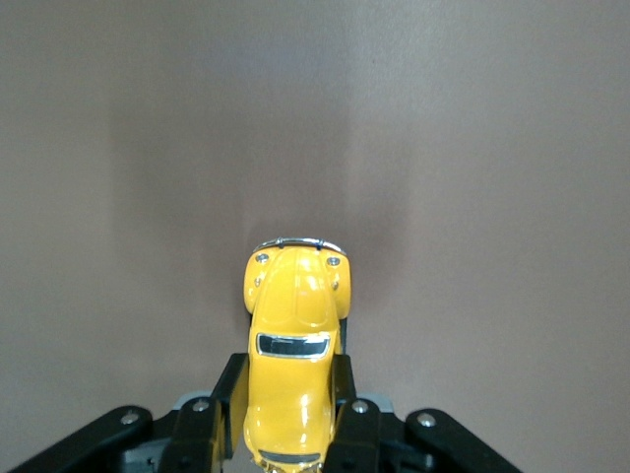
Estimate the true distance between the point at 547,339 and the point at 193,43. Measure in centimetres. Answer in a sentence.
The actual distance between the point at 547,339 and the point at 193,43 is close to 21.6 centimeters.
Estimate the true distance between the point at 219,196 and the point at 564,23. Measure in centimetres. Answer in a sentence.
The actual distance between the point at 219,196 and the point at 564,23 is close to 17.3 centimeters.
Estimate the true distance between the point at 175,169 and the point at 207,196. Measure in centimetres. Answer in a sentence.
The actual distance between the point at 175,169 and the point at 207,196 is close to 1.9 centimeters.
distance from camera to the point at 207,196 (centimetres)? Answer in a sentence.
The image puts the point at 207,196 at a depth of 17.8 centimeters.
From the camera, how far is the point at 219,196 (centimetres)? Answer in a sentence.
From the viewpoint of this photo, the point at 219,196 is 17.8 centimeters away.
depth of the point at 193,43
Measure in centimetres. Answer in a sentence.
Along the camera's viewing axis, the point at 193,43 is 17.1 centimeters out.
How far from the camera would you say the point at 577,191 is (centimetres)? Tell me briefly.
The depth of the point at 577,191 is 17.4 centimeters.
